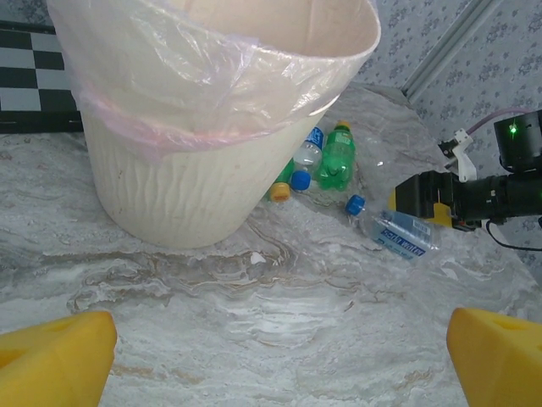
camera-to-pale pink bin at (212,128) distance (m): 0.231
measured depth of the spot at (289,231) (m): 0.506
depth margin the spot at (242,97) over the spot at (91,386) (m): 0.123
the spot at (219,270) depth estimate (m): 0.429
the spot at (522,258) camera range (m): 0.753
